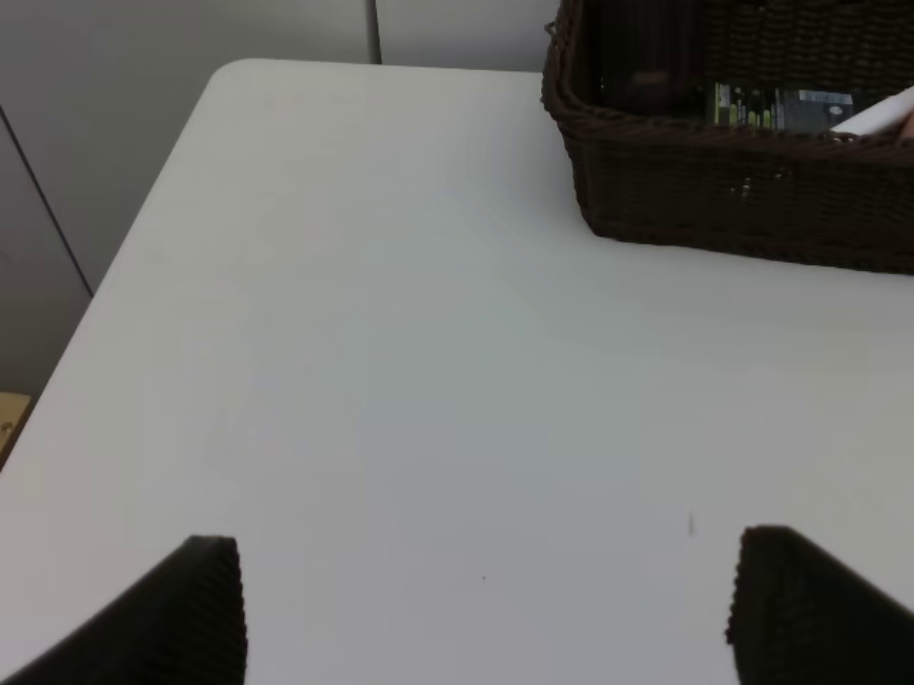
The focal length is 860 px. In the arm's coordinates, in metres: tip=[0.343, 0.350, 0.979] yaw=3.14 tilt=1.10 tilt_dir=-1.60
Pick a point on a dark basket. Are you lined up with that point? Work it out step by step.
Dark basket: pixel (743, 200)
Spot straight below the gripper: below the picture
Offset right in the picture: about 0.163 m
Offset up in the picture: about 0.318 m
Picture right, in the arm's axes = (cos(yaw), sin(yaw)) = (cos(3.14), sin(3.14)) = (-1.000, 0.002)
Picture up, in the arm's axes = (-sin(yaw), cos(yaw)) = (-0.002, -1.000)
Move = offset right * picture right + offset up * picture up = 0.163 * (-1.000, 0.002) + 0.318 * (-0.002, -1.000) = (-0.164, -0.318) m
Goal = tip + move = (0.343, 0.350) + (-0.164, -0.318) = (0.179, 0.032) m
Length of the move = sqrt((-0.164)^2 + (-0.318)^2) = 0.358 m
Lined up (within 0.02 m)? 0.358 >= 0.02, so no
